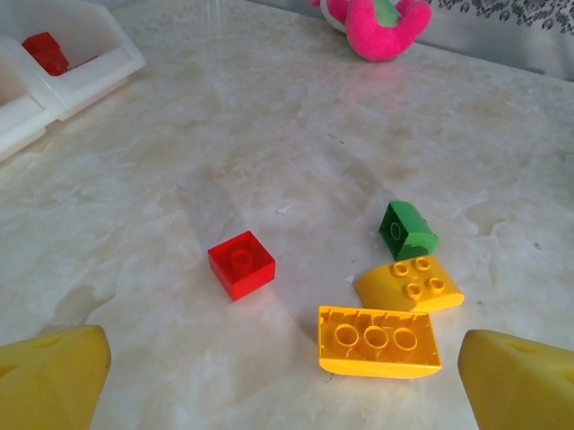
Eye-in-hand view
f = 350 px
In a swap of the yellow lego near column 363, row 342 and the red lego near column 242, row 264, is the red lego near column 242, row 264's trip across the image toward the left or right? right
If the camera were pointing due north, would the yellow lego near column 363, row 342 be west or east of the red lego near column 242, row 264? east
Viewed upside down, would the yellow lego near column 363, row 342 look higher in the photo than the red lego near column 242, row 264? yes
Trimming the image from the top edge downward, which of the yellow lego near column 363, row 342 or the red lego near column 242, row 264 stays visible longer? the yellow lego
